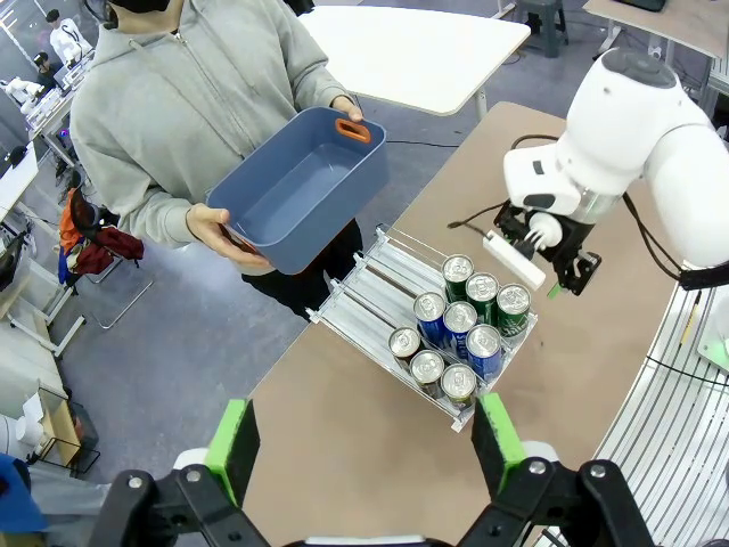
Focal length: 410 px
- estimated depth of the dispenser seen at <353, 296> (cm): 84
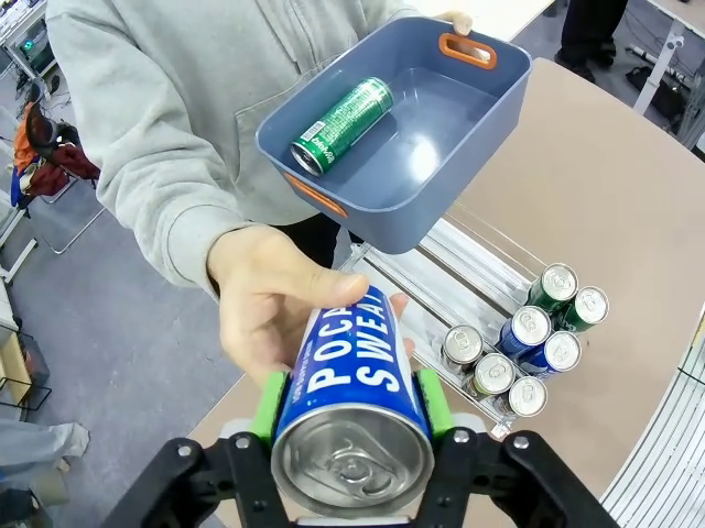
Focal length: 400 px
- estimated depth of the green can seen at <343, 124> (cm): 43
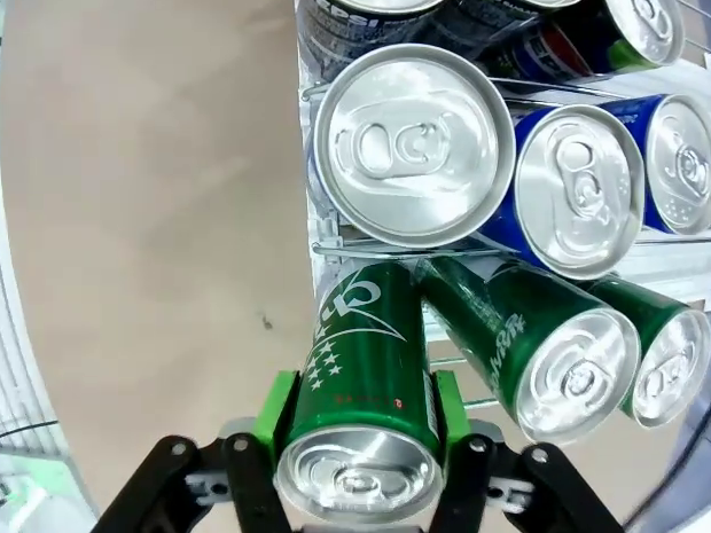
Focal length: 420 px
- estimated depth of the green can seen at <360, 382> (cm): 11
